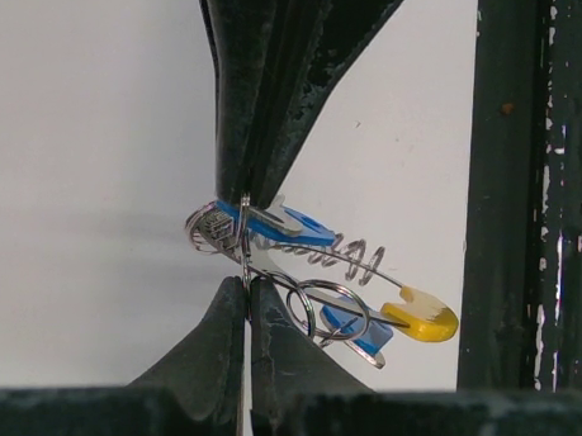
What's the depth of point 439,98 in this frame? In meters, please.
~0.345 m
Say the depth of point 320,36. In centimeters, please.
~8.6 cm
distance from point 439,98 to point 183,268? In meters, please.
~0.204 m
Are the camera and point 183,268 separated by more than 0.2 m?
yes
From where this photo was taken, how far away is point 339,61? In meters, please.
~0.090 m
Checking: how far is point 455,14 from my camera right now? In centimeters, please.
~34.8 cm
